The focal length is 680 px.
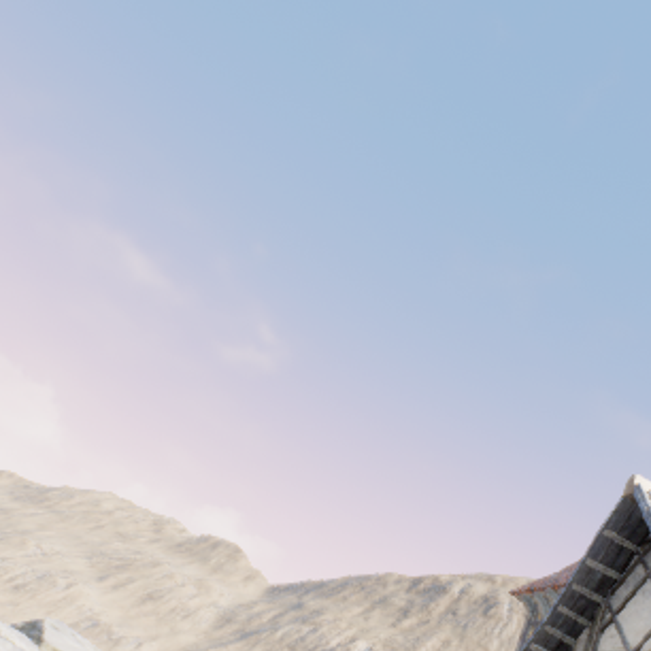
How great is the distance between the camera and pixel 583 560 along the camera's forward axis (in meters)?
8.81

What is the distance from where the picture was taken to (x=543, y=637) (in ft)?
29.4

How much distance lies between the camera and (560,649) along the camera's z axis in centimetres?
895

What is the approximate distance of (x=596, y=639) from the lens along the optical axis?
836 cm

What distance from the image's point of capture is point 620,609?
27.2 ft
